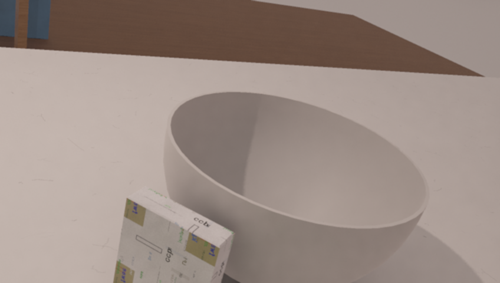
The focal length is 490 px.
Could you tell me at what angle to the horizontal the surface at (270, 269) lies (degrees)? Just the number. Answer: 70
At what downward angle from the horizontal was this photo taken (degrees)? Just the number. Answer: 25
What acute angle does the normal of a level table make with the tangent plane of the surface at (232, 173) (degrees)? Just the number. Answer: 39
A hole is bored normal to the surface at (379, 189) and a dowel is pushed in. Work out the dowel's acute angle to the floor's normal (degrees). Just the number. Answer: 75
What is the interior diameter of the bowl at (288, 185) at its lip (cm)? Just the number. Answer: 19.7
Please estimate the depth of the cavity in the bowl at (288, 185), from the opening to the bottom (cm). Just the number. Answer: 10.0
